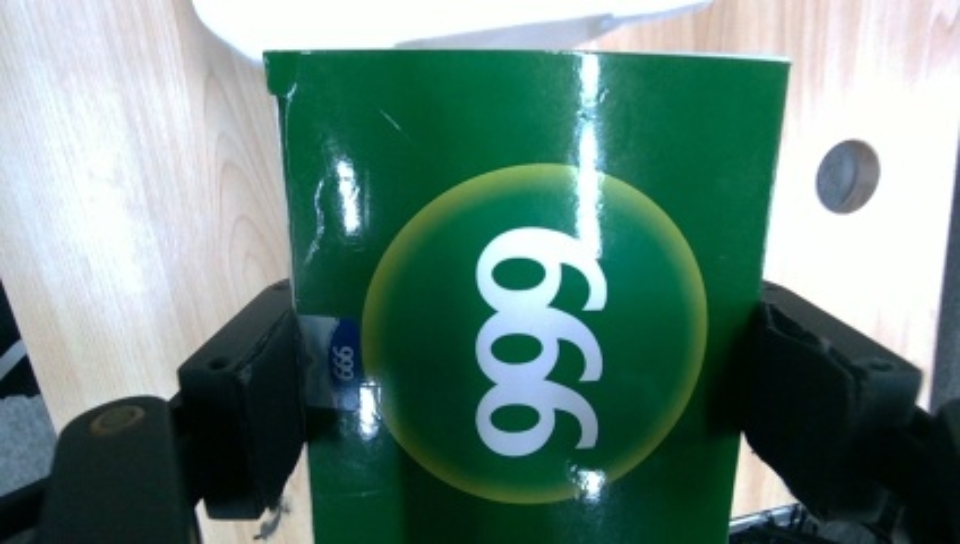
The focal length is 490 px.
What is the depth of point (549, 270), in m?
0.075
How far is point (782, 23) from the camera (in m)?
0.297
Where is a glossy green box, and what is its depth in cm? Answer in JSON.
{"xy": [528, 187], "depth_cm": 7.2}
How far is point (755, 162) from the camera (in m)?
0.073
